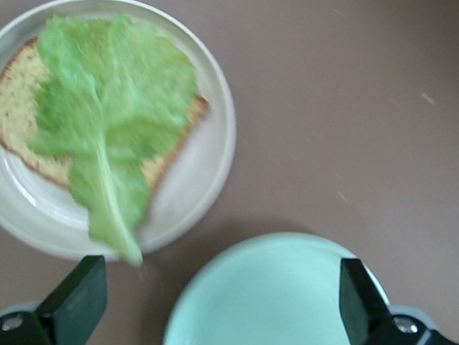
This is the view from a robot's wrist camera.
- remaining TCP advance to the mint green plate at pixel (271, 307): 15.6 cm
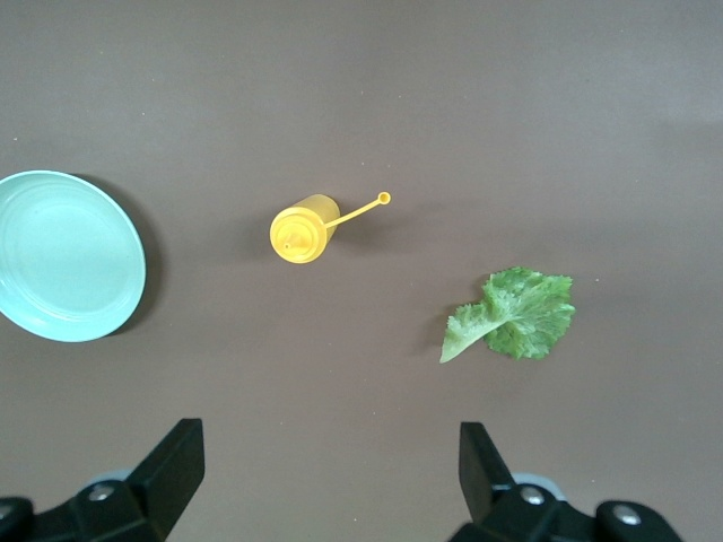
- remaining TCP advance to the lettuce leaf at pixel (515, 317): 33.2 cm
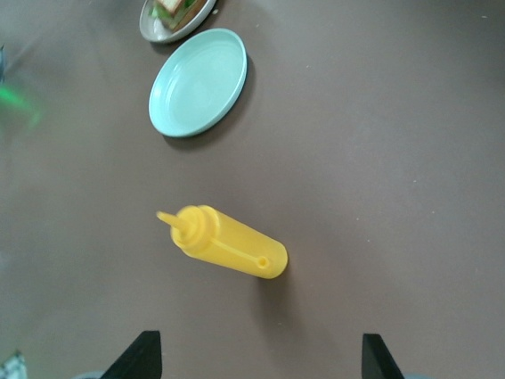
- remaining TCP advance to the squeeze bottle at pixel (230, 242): 15.2 cm
